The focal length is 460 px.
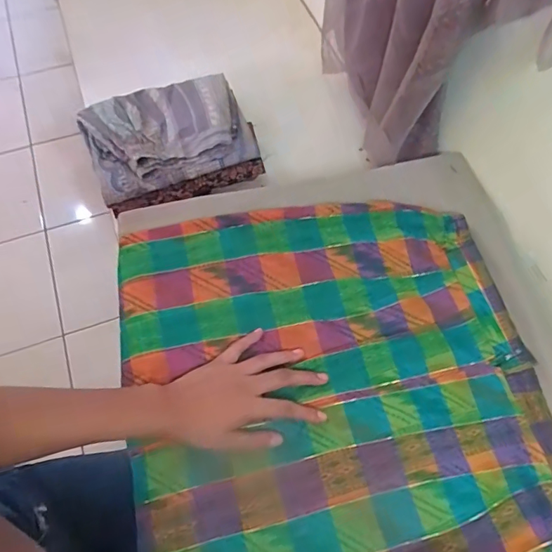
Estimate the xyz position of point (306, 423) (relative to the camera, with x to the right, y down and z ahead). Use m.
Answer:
(0.031, 0.151, 0.473)

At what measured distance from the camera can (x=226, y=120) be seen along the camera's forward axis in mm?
713

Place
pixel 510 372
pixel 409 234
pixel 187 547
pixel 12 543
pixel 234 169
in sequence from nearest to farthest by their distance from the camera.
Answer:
pixel 12 543 → pixel 187 547 → pixel 510 372 → pixel 409 234 → pixel 234 169

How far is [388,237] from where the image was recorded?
56.4cm

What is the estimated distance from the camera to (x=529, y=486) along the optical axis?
44.3 centimetres

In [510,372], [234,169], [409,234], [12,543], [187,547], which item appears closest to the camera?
[12,543]

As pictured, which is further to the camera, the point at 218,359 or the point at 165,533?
the point at 218,359

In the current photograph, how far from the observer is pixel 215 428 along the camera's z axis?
456mm

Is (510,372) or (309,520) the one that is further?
(510,372)

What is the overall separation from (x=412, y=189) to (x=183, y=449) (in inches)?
17.51

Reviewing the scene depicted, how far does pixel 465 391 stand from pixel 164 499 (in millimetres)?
327

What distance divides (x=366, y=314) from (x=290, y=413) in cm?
14.4

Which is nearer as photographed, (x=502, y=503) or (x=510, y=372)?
(x=502, y=503)

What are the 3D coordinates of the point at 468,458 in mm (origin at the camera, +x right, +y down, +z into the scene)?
(194, 184, 463)

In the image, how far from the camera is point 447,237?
1.827 feet

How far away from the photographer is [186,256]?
56.4 cm

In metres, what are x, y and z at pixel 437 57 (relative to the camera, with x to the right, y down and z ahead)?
(0.187, -0.252, 0.531)

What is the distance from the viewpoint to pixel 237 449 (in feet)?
1.50

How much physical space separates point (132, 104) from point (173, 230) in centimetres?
30.2

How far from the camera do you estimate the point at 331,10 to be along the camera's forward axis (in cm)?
73.9

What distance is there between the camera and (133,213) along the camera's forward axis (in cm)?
61.9

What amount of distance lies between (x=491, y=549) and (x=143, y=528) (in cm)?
32.5

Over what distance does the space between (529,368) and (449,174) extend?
10.78 inches
